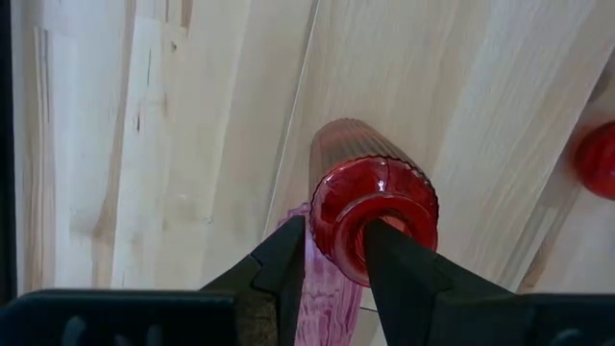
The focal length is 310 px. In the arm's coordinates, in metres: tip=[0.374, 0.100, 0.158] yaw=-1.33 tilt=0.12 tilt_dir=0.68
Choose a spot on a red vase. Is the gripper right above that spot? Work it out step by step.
Red vase: pixel (374, 208)
Going straight down, the gripper lands at: (338, 229)
Gap right in the image ~ 0.012 m
Gap up in the image ~ 0.010 m
Image right, in the arm's axes = (cos(yaw), sin(yaw)) = (cos(-1.33), sin(-1.33)) = (0.238, -0.971)
Image up, in the arm's axes = (-sin(yaw), cos(yaw)) = (0.971, 0.238)
Move = gap right * image right + gap up * image up = 0.012 * (0.238, -0.971) + 0.010 * (0.971, 0.238) = (0.013, -0.009) m
New position = tip + move = (0.374, 0.100) + (0.013, -0.009) = (0.387, 0.091) m
Length of the move = sqrt(0.013**2 + (-0.009)**2) = 0.016 m
Lined up (within 0.02 m)? 0.016 < 0.02, so yes
